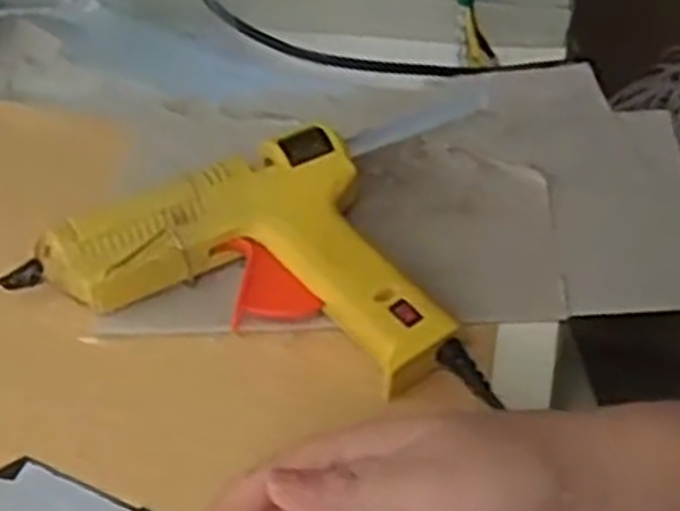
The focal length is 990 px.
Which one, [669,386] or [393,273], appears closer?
[393,273]

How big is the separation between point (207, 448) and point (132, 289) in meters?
0.087

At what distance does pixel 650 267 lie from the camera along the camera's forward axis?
49.8 centimetres

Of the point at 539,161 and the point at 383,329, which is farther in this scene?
the point at 539,161

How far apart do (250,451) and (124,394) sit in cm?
6.9

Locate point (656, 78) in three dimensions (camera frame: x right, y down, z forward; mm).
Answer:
(445, -247, 1414)

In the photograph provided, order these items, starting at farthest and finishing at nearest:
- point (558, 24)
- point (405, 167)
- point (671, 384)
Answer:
point (558, 24) > point (671, 384) > point (405, 167)

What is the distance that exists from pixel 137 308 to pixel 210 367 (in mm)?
48

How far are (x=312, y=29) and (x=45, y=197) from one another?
29.6cm

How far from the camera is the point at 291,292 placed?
18.78 inches

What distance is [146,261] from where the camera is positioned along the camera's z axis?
47.6 centimetres

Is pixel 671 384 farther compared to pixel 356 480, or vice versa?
pixel 671 384

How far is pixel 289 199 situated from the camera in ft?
1.642

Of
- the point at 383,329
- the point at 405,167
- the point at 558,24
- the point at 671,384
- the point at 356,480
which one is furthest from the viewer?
the point at 558,24

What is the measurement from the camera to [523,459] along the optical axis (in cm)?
34.7

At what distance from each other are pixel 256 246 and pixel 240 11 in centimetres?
33.0

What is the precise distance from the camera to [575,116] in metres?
0.596

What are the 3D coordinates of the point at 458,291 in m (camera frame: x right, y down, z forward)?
(0.062, 0.019, 0.516)

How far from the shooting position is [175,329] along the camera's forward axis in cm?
48.6

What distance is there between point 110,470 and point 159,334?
74mm

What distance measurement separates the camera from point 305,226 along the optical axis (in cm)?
49.1

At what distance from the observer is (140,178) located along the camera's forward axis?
56.1 centimetres

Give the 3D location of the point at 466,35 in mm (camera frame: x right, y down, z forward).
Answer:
(90, -156, 719)
